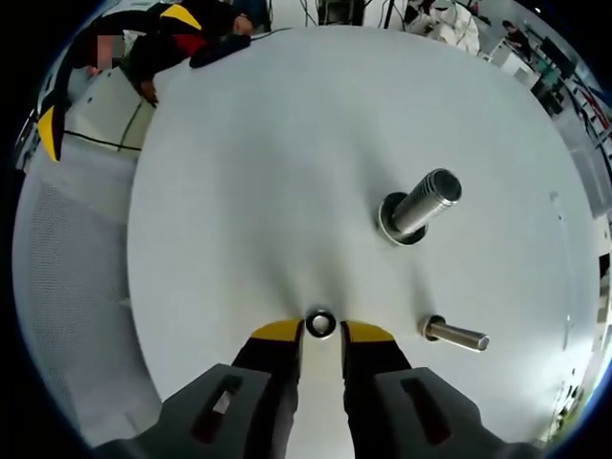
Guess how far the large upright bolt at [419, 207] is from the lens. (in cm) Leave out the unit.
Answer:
8.9
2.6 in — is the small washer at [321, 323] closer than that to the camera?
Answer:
Nope
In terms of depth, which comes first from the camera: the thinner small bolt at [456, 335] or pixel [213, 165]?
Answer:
thinner small bolt at [456, 335]
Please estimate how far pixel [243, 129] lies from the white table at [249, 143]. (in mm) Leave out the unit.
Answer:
21
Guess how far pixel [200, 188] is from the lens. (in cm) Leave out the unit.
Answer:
14.7
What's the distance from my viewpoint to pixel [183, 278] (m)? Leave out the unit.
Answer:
0.129
